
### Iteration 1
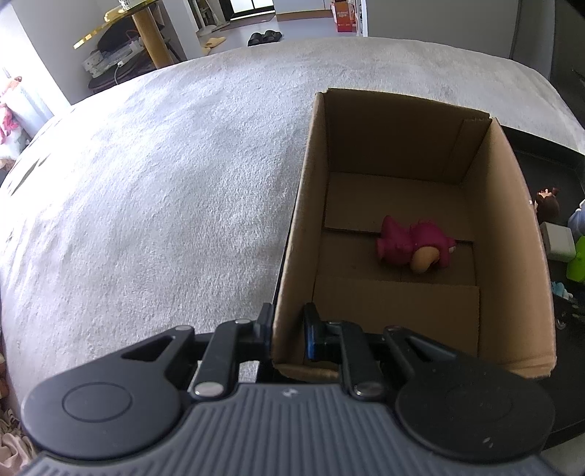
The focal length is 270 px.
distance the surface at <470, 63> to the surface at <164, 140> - 0.596 m
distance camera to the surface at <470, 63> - 0.365 m
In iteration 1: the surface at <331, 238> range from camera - 0.220 m

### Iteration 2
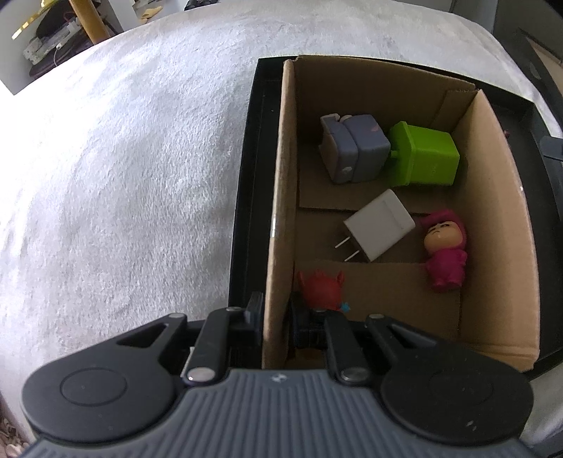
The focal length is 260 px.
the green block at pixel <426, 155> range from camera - 0.154 m
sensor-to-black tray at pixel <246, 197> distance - 0.193 m
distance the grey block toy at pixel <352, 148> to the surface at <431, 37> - 0.404 m
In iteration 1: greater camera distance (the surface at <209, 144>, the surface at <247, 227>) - the surface at <209, 144>
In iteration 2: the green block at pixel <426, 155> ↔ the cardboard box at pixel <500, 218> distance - 0.068 m
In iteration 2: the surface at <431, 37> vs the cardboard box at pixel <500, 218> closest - the cardboard box at pixel <500, 218>
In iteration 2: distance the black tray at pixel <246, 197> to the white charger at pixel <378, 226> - 0.097 m
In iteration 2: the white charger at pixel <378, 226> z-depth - 0.171 m
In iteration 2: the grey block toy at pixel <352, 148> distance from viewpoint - 0.166 m
